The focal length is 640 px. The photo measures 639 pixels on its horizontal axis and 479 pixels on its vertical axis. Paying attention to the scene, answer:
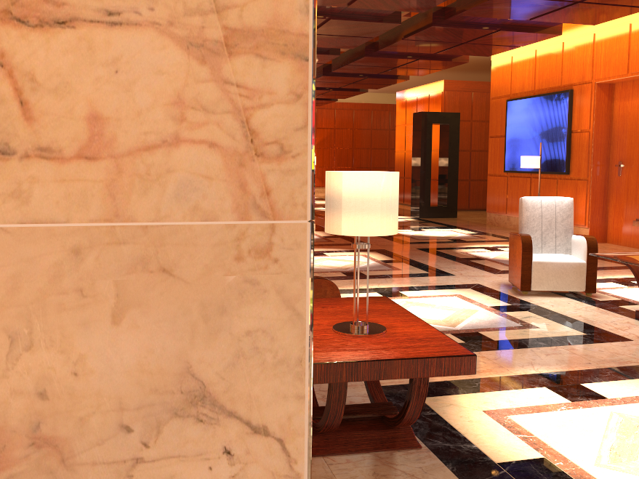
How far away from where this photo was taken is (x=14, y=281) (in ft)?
3.82

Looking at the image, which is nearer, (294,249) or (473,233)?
(294,249)

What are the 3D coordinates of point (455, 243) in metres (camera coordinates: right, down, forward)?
(2.23, 0.06, 10.64)

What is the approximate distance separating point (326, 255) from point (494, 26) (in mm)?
4238

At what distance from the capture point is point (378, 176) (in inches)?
110

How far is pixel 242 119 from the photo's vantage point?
1.24 meters

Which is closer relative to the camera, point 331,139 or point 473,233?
point 473,233

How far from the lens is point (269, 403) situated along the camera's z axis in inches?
52.1

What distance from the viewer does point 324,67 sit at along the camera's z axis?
14.8 metres

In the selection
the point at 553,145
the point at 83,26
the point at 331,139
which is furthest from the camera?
the point at 331,139

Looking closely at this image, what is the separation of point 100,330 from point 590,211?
35.4ft

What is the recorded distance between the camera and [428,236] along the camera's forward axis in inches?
453

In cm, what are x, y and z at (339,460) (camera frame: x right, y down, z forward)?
(9, 97, 288)

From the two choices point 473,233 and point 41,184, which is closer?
point 41,184

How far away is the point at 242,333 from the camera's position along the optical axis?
129cm

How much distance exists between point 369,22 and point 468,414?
6853 mm

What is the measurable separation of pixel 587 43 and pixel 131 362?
11113 mm

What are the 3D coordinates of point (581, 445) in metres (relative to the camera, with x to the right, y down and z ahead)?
(1.23, 0.96, 3.09)

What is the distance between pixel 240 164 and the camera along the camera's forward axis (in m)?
1.25

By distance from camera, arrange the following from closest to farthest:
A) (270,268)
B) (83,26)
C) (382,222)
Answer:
(83,26) → (270,268) → (382,222)

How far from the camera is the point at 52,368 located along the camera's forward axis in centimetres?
120

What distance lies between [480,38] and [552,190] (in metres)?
3.19

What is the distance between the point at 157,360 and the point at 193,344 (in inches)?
2.9
